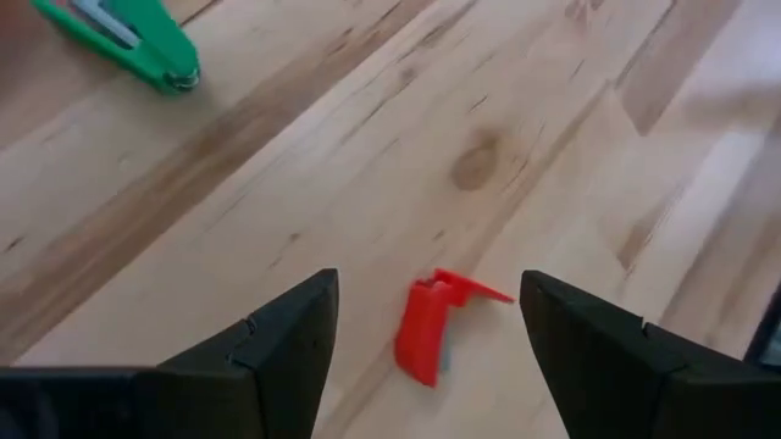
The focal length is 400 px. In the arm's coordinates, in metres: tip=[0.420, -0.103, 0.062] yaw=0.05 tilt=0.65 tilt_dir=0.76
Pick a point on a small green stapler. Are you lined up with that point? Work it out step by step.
Small green stapler: pixel (128, 29)
Where the gripper would land, going straight down: (353, 279)
Error right in the picture ≈ -0.075 m
Error up in the picture ≈ 0.073 m
Picture right, in the arm's axes = (cos(yaw), sin(yaw)) = (cos(0.05), sin(0.05)) = (0.999, 0.050)
Picture up, in the arm's axes = (-sin(yaw), cos(yaw)) = (-0.050, 0.999)
Move = error right * picture right + error up * picture up = -0.075 * (0.999, 0.050) + 0.073 * (-0.050, 0.999) = (-0.079, 0.069) m
Target = tip + move = (0.420, -0.103) + (-0.079, 0.069) = (0.341, -0.034) m
Distance to move = sqrt((-0.079)^2 + 0.069^2) = 0.105 m
Lined up (within 0.02 m)? 0.105 >= 0.02, so no
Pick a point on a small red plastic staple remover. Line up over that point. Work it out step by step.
Small red plastic staple remover: pixel (443, 292)
Where the gripper would land, going straight down: (353, 279)
Error right in the picture ≈ 0.031 m
Error up in the picture ≈ -0.006 m
Picture right, in the arm's axes = (cos(yaw), sin(yaw)) = (cos(0.05), sin(0.05)) = (0.999, 0.050)
Picture up, in the arm's axes = (-sin(yaw), cos(yaw)) = (-0.050, 0.999)
Move = error right * picture right + error up * picture up = 0.031 * (0.999, 0.050) + (-0.006) * (-0.050, 0.999) = (0.031, -0.004) m
Target = tip + move = (0.420, -0.103) + (0.031, -0.004) = (0.451, -0.107) m
Distance to move = sqrt(0.031^2 + (-0.004)^2) = 0.031 m
Lined up already (within 0.02 m)? 0.031 >= 0.02, so no
